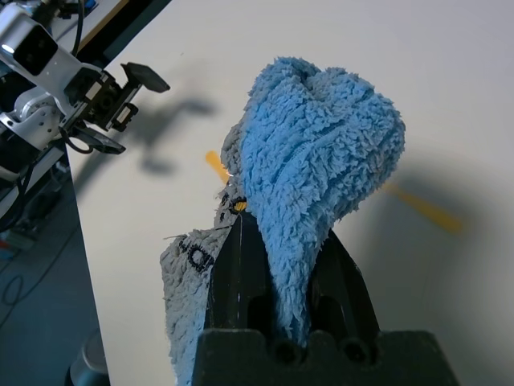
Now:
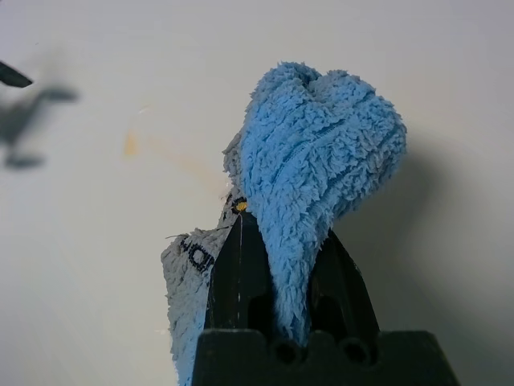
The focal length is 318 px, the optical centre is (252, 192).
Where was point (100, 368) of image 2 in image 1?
hidden
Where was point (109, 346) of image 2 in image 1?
hidden
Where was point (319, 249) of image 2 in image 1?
on the gripper
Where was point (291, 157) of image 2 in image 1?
moved
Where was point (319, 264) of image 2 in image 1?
on the gripper
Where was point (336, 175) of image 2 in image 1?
moved
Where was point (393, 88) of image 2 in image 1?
out of view
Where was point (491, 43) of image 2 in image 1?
out of view
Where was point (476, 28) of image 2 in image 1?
out of view
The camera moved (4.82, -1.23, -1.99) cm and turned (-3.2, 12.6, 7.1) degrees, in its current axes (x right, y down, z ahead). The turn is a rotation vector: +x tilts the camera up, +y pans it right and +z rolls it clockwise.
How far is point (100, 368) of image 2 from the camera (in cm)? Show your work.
Same point in image 1: hidden, so can't triangulate
Depth ≈ 21.6 cm
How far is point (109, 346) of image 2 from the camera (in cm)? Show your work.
Same point in image 1: hidden, so can't triangulate
Depth ≈ 22.1 cm
